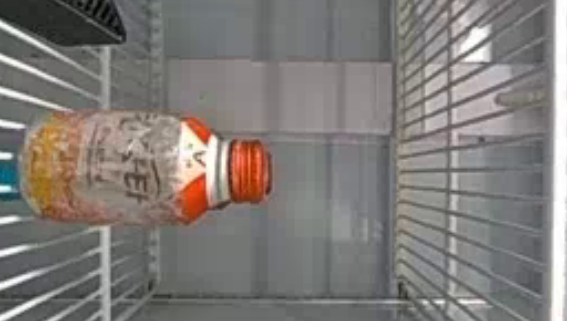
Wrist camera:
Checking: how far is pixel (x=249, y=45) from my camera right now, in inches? about 22.9 in
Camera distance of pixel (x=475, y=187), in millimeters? about 570 mm
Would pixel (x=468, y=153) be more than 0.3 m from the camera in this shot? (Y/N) Y
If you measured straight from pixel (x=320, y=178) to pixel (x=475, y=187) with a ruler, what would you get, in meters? about 0.188 m
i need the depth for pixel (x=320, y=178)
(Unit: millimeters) about 573 mm
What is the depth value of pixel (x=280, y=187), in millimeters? about 573 mm
